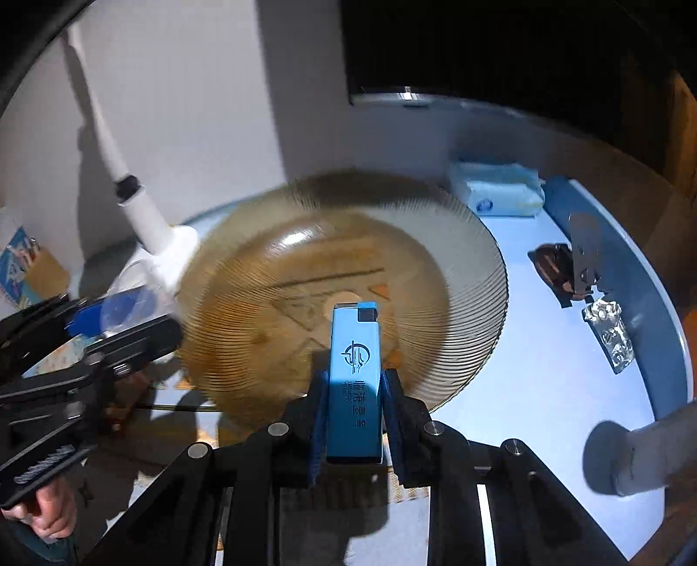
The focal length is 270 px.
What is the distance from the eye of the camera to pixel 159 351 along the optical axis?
100 millimetres

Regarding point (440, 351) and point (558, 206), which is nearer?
point (440, 351)

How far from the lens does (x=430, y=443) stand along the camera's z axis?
0.234 feet

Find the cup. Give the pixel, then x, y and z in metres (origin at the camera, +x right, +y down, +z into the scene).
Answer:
[130,306], at (-0.118, -0.001, 0.108)

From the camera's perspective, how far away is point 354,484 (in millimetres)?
167

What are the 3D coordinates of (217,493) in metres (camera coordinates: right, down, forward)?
(-0.039, 0.054, 0.057)

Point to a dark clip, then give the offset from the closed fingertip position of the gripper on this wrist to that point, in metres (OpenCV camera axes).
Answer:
(562,274), offset (0.254, -0.078, 0.121)

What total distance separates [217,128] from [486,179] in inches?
14.28

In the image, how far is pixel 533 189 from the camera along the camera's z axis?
0.290 meters

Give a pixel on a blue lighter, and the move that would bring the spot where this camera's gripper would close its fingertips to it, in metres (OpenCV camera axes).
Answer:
[354, 369], offset (0.000, -0.009, -0.011)

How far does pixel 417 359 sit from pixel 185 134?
395mm

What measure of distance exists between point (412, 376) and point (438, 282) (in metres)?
0.105

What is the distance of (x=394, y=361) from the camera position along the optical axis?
0.220 m

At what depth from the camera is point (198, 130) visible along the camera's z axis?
0.838ft

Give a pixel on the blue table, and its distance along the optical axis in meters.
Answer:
(544,392), 0.190 meters

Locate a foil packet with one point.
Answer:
(610,335)

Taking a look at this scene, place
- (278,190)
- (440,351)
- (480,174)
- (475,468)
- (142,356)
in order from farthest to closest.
(480,174) > (278,190) > (440,351) > (142,356) > (475,468)

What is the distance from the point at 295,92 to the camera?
0.799 feet

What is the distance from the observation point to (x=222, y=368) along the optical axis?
19.2 centimetres

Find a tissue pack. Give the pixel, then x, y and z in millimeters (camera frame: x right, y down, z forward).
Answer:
(496, 193), at (193, -153, 297)

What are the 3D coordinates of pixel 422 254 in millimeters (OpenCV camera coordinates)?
(77, -59, 281)

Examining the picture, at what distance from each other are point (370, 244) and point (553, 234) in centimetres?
28.2

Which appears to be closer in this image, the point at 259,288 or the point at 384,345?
the point at 384,345
